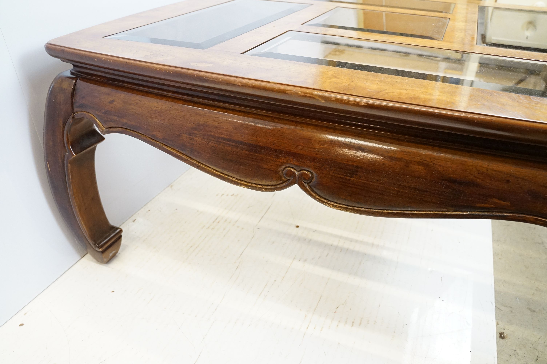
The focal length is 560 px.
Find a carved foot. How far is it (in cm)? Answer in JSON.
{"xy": [76, 171], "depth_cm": 113.8}
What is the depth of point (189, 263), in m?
1.262
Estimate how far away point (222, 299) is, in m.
1.170
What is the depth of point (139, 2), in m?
1.337
